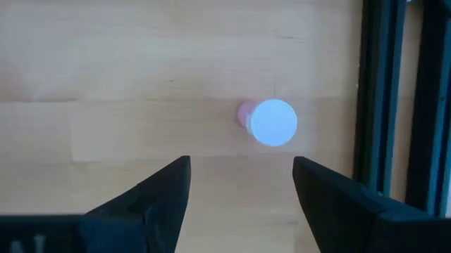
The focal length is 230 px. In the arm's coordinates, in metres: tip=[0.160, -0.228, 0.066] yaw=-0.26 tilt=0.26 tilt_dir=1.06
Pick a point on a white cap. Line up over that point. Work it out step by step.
White cap: at (273, 118)
Going straight down, the gripper lands at: (231, 136)
Offset right in the picture: about 0.018 m
Offset up in the picture: about 0.019 m
Picture right, in the arm's axes = (cos(yaw), sin(yaw)) = (cos(-0.26), sin(-0.26)) = (0.966, -0.257)
Picture up, in the arm's axes = (-sin(yaw), cos(yaw)) = (0.257, 0.966)
Move = offset right * picture right + offset up * picture up = 0.018 * (0.966, -0.257) + 0.019 * (0.257, 0.966) = (0.022, 0.014) m
Goal = tip + move = (0.160, -0.228) + (0.022, 0.014) = (0.182, -0.214) m
Length of the move = sqrt(0.022^2 + 0.014^2) = 0.026 m
Already lined up (within 0.02 m)? 0.026 >= 0.02, so no
